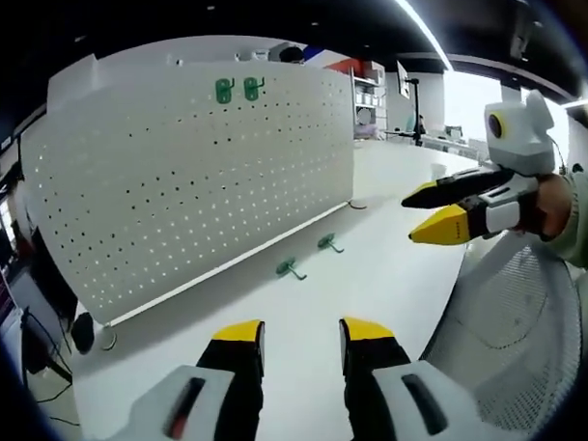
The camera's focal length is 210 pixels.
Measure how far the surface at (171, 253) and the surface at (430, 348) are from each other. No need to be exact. approx. 42 cm
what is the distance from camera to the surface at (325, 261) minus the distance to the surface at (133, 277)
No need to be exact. approx. 12 cm
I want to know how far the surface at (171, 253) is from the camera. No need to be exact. approx. 30 cm
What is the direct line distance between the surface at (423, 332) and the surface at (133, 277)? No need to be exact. approx. 45 cm
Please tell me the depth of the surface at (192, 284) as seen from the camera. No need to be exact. approx. 33 cm
